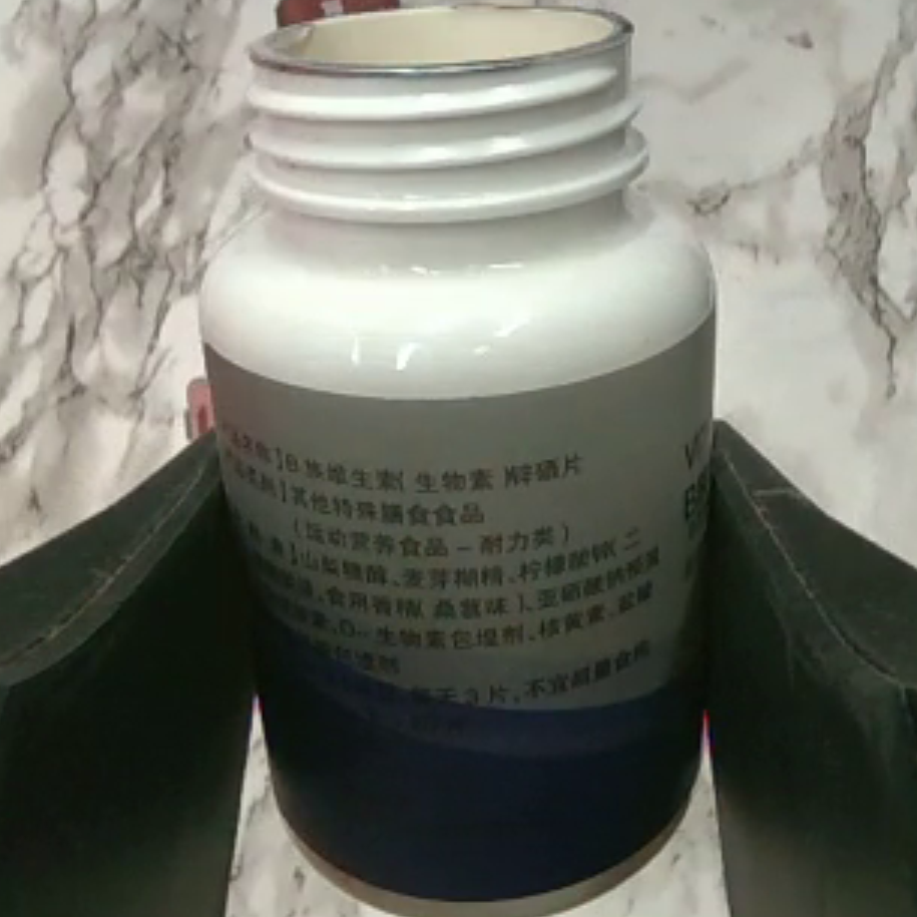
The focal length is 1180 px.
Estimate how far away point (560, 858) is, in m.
0.112
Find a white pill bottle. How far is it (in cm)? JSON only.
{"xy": [458, 332], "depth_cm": 9.4}
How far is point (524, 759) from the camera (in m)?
0.107
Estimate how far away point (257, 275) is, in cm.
10.1
